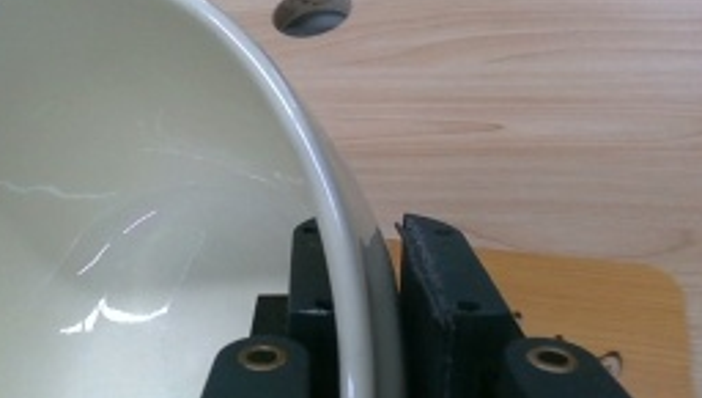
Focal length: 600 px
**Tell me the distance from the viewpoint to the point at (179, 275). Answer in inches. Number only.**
6.9

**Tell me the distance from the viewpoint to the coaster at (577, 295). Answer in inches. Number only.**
9.1

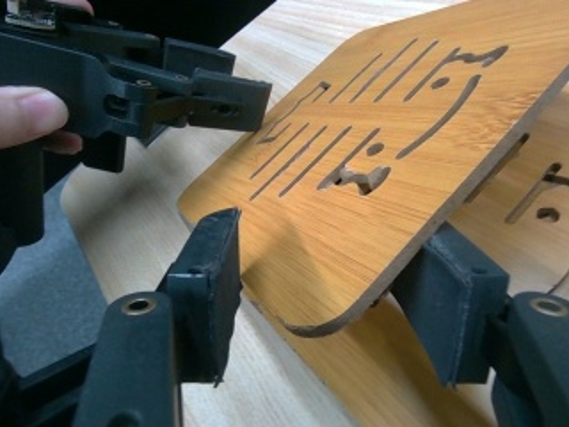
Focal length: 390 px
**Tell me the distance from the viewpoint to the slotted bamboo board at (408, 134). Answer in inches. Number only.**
4.8

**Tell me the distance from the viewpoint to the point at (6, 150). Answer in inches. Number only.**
6.5

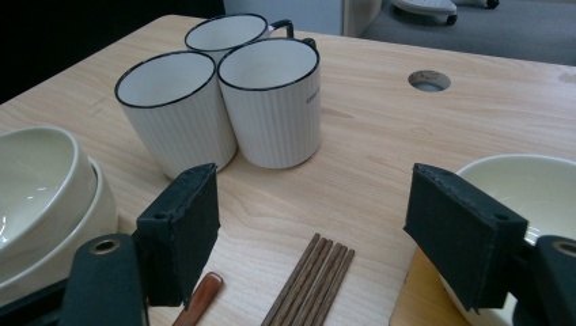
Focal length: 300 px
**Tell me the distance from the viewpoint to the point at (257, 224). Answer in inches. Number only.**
9.9

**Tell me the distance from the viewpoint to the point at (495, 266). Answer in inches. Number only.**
2.5

